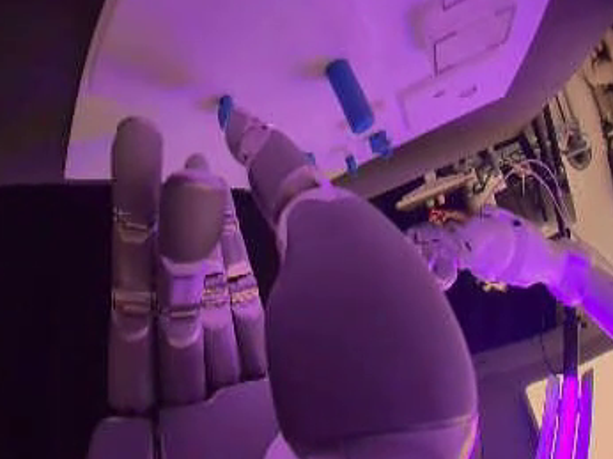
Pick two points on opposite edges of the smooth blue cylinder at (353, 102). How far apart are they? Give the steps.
Physical size ≈ 4.2 cm
Edge pixels: (334, 60), (366, 130)
Apparent size = sqrt((366 - 334)^2 + (130 - 60)^2) = 77 px
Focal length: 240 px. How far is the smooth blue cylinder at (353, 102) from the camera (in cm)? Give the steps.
Distance = focal length * physical size / apparent size = 240 * 4.2 / 77 = 13.1 cm
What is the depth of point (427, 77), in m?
0.178
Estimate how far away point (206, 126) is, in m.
0.167
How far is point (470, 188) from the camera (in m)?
1.431
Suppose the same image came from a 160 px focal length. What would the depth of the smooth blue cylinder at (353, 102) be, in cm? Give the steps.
Distance = focal length * physical size / apparent size = 160 * 4.2 / 77 = 8.7 cm
